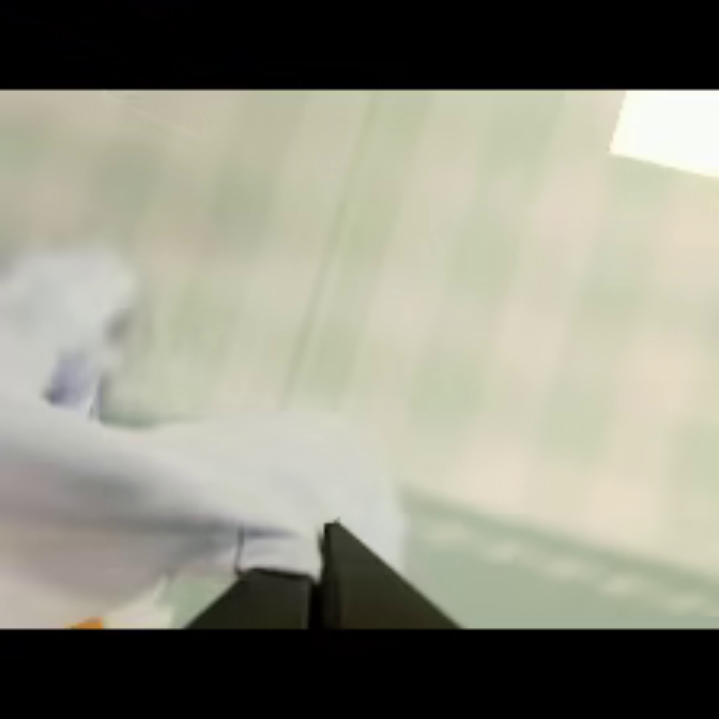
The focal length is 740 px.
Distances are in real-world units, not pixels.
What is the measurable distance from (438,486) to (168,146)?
0.938 ft

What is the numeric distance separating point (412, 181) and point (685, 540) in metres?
0.275

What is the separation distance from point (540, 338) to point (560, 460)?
0.251ft

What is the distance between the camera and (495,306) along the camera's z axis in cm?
46.4

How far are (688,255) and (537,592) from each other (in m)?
0.227

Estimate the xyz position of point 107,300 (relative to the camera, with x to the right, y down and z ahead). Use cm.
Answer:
(-13.4, -6.6, 48.2)

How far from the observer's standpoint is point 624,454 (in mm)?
444

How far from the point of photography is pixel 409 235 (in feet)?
1.554

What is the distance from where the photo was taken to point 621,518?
0.437 m

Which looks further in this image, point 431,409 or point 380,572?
point 431,409

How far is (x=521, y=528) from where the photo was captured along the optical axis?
440 mm

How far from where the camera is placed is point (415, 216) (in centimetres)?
47.4

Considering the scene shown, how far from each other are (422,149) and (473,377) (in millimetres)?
153

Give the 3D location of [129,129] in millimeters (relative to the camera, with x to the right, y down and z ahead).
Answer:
(-123, -183, 498)

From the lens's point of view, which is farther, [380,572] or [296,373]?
[296,373]

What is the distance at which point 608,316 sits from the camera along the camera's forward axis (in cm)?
45.7

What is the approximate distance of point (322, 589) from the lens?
18.4cm

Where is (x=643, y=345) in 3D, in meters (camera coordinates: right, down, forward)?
(0.204, -0.034, 0.453)

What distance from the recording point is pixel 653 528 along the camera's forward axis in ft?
1.426

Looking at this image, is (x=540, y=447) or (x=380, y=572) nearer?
(x=380, y=572)

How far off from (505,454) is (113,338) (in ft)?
0.850
